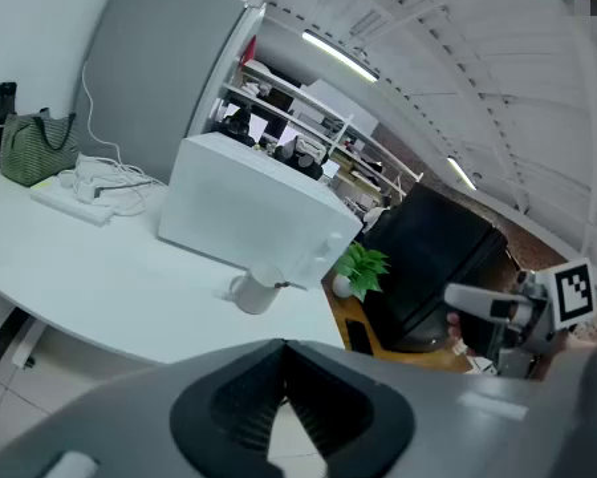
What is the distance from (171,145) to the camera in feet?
2.124

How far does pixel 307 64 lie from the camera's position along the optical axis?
9.686ft

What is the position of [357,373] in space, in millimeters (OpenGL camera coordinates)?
(25, -54, -71)

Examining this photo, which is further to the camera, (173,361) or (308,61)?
(308,61)

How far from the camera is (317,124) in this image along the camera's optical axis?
4.100 m

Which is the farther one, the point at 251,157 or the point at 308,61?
the point at 308,61

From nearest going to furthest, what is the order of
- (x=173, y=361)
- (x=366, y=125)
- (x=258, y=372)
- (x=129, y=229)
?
(x=258, y=372), (x=173, y=361), (x=129, y=229), (x=366, y=125)

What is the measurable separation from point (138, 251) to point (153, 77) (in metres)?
0.646

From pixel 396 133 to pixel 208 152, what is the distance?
464.1 cm

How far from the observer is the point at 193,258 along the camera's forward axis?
44.6 centimetres

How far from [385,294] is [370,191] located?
3.294m

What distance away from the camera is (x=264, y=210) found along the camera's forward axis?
43.4cm

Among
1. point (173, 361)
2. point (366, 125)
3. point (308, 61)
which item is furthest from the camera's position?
point (366, 125)

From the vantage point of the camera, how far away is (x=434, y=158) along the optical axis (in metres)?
4.147

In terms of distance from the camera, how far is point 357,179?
3569 mm

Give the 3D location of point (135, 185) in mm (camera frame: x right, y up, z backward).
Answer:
(-498, 173, -498)

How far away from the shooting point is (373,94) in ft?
10.760

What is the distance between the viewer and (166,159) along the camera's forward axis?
0.668 m

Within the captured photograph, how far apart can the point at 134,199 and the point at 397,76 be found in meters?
3.860

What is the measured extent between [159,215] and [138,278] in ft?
0.805

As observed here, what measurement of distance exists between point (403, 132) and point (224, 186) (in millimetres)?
4635

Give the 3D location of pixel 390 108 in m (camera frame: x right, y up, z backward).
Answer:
(1.839, 2.550, -3.425)

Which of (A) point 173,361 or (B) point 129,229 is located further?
(B) point 129,229
